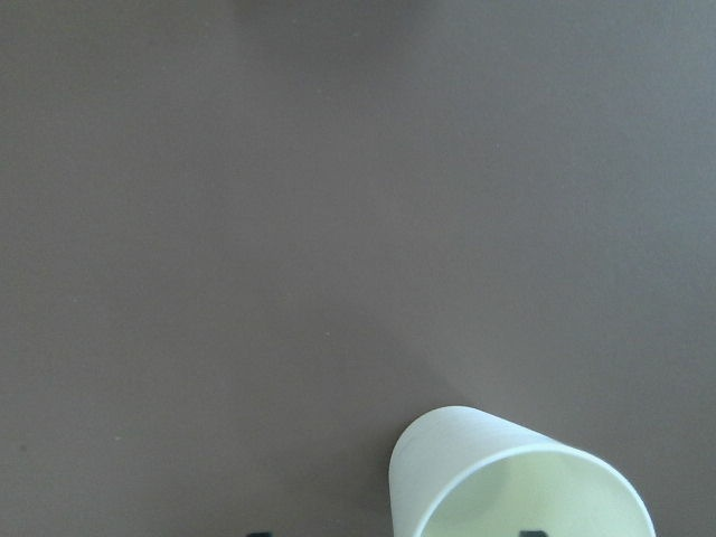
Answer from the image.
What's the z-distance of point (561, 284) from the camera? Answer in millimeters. 237 millimeters
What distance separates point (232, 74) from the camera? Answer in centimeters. 22.2 centimeters
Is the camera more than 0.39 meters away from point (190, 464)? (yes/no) no
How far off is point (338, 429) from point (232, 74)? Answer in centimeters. 15.9 centimeters
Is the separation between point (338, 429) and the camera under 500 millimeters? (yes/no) yes
